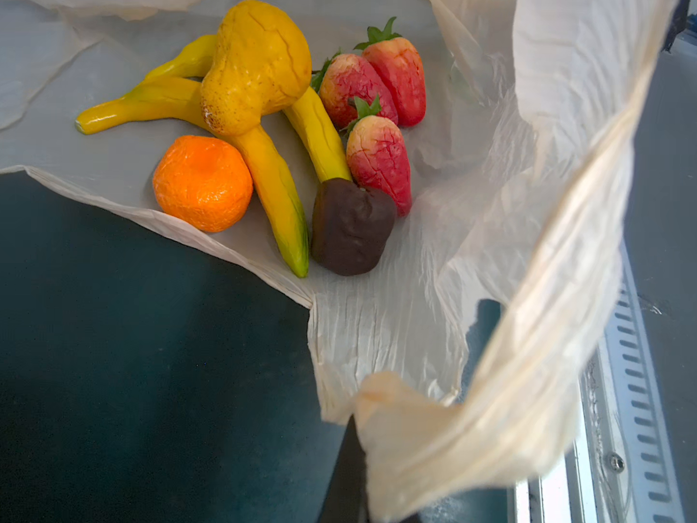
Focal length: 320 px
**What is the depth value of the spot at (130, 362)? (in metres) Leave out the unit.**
0.195

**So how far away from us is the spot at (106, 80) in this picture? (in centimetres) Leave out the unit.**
26.1

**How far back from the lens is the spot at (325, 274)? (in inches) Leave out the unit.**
9.0

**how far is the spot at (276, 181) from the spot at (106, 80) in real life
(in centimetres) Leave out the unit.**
16.5

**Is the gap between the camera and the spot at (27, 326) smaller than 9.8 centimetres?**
no

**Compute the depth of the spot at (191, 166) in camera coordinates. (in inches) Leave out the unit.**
8.1

